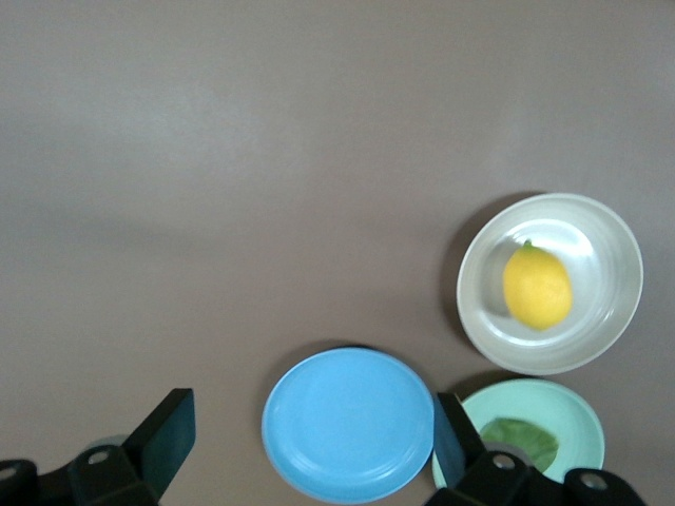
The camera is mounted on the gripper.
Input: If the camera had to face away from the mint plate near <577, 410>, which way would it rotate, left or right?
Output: Left
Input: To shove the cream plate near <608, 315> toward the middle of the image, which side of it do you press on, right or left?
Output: Right
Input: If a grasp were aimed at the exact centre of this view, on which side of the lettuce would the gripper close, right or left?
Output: Left
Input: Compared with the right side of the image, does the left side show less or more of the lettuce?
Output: Less
